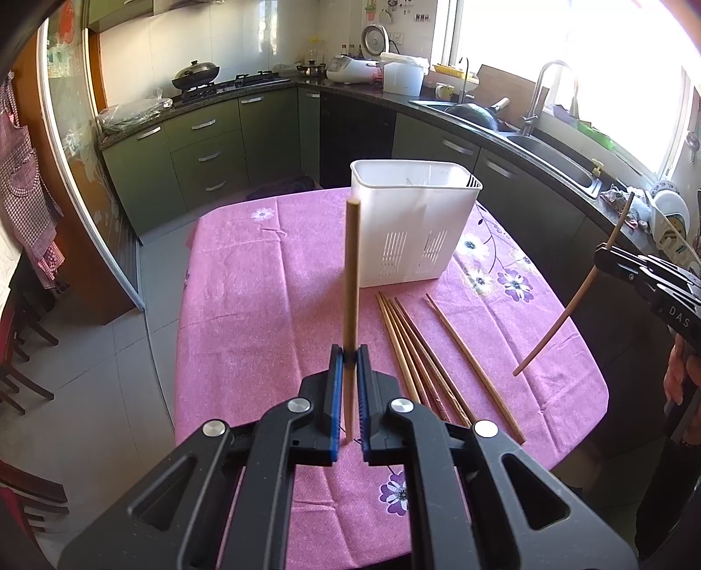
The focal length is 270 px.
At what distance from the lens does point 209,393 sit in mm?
257

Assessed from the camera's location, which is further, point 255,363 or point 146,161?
point 146,161

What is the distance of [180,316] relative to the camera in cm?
31.7

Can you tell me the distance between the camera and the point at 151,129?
39.42 inches

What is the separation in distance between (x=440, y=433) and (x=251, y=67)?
2332mm

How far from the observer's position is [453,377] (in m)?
0.285

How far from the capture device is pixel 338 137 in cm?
132.0

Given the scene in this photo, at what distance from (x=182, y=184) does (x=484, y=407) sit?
1807 millimetres

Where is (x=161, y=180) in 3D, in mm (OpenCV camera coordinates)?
(-1134, -645, 1253)

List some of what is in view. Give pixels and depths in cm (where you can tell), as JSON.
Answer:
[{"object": "pale chopstick", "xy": [352, 272]}, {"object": "caddy", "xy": [411, 228], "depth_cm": 29.1}, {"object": "bench", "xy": [246, 316], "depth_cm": 32.6}, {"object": "single", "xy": [478, 370], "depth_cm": 28.7}]

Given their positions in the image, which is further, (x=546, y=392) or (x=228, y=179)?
(x=228, y=179)

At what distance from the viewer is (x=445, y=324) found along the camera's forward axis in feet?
1.084

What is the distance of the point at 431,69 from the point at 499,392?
65.63 inches

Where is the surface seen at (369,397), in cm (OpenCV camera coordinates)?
(0.7, 3.6, 8.2)

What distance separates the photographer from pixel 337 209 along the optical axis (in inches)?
18.91

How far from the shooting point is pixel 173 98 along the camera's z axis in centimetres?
118.9

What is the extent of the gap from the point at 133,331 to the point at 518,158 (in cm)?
176.1
